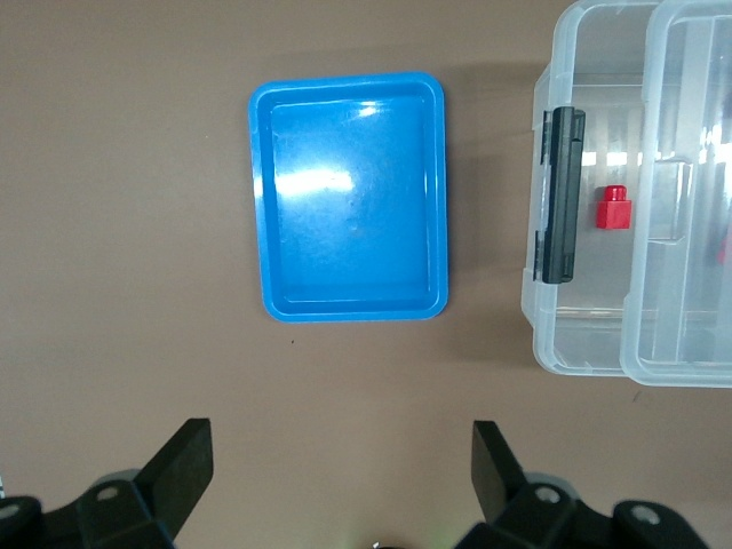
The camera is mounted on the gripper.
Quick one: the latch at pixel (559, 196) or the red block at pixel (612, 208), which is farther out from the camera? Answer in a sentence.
Of the red block at pixel (612, 208) and the latch at pixel (559, 196), the more distant from the viewpoint is the red block.

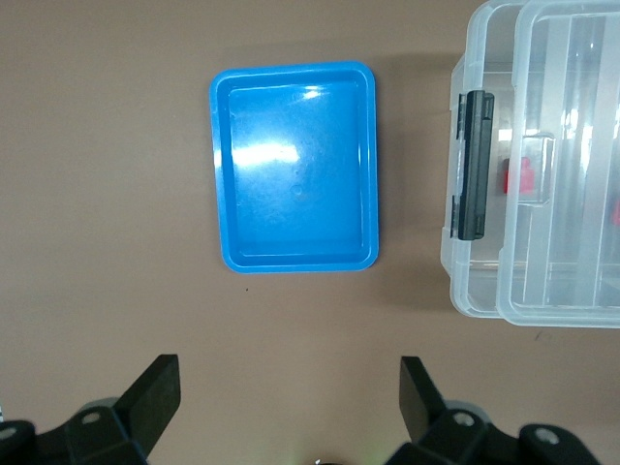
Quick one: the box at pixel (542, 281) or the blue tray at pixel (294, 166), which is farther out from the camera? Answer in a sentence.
Of the blue tray at pixel (294, 166) and the box at pixel (542, 281), the more distant from the viewpoint is the blue tray.

